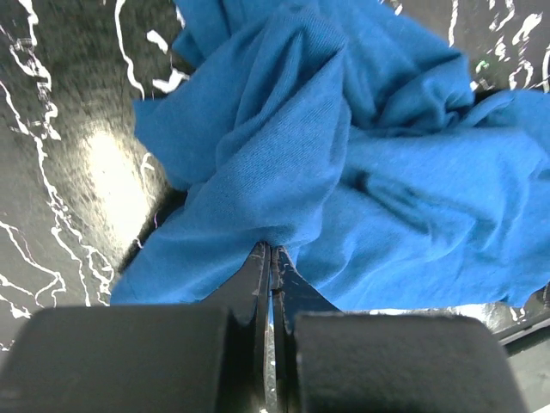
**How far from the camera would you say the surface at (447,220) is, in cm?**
22.9 centimetres.

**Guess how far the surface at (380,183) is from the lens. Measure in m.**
0.186 metres.

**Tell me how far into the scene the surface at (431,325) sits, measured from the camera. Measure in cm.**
3.3 centimetres.

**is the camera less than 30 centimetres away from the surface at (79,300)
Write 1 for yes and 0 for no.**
1

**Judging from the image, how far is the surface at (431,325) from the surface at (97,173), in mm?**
196 millimetres.

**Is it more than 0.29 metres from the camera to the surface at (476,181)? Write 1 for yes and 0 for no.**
0

